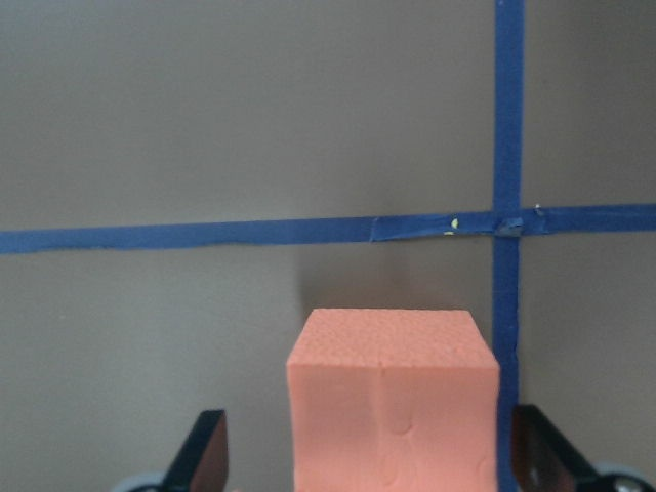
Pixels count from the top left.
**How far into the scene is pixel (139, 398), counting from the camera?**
About 214 millimeters.

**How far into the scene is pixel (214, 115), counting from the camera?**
About 195 millimeters.

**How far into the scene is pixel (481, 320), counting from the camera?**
About 189 millimeters.

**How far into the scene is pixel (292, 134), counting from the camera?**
About 192 millimeters.

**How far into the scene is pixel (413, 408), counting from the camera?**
About 132 millimeters.

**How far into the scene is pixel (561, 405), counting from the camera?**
About 189 millimeters.

